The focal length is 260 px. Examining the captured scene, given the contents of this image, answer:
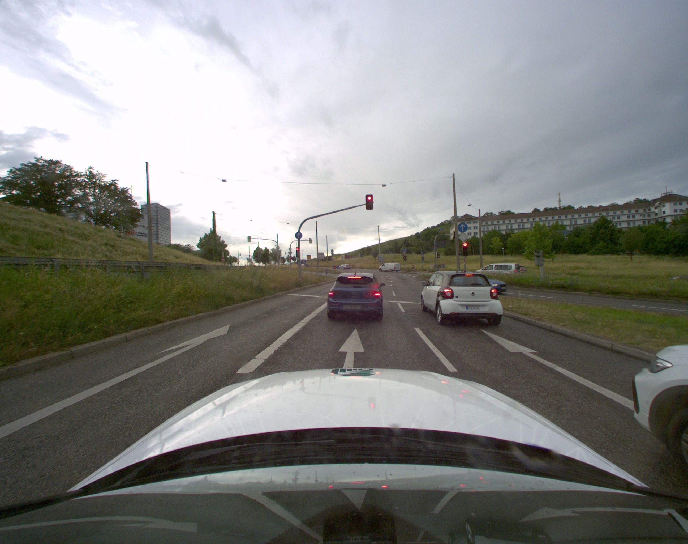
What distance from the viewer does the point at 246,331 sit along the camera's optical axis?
21.3ft

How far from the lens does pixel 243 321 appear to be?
25.6 ft

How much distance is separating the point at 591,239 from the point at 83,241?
348 ft

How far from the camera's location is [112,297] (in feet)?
20.7

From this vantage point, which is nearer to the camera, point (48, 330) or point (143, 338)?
point (48, 330)

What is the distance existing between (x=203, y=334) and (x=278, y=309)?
382 centimetres

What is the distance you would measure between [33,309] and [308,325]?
5430 millimetres

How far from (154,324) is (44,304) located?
1.93 m

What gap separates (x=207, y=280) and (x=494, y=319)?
10.5 meters

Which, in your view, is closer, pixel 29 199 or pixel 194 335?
pixel 194 335

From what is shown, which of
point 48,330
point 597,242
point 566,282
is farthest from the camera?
point 597,242

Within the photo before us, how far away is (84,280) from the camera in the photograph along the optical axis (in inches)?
274

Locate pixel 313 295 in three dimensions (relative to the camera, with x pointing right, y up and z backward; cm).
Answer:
(-211, -144, -1523)

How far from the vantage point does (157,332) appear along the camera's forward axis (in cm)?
640

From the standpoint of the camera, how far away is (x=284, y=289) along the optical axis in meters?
16.1

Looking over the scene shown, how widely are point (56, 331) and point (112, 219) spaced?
162 feet

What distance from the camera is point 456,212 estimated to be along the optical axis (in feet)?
98.3

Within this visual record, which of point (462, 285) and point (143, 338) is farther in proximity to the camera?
point (462, 285)

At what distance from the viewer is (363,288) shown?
25.1 feet

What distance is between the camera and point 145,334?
6039 millimetres

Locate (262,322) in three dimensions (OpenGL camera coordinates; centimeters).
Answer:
(-254, -151, -756)

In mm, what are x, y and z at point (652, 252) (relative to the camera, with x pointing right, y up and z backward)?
(71996, 4180, -60998)

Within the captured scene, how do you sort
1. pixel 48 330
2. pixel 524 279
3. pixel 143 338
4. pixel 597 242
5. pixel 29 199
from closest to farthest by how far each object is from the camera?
pixel 48 330 < pixel 143 338 < pixel 524 279 < pixel 29 199 < pixel 597 242
